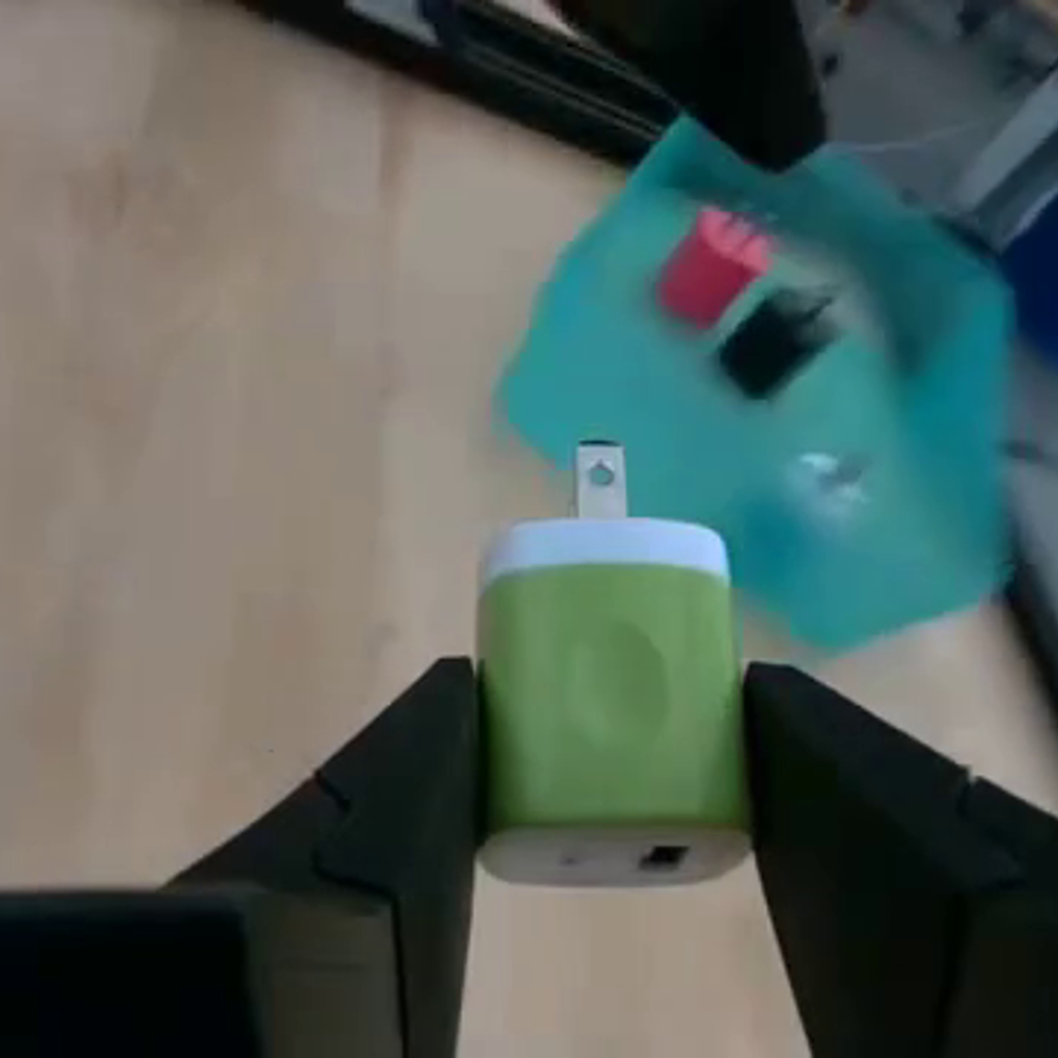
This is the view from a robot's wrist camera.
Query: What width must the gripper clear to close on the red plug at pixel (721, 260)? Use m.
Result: 0.033 metres.
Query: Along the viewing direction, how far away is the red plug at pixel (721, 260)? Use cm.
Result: 41.4 centimetres.
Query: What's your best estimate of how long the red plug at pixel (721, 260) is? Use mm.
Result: 54 millimetres.
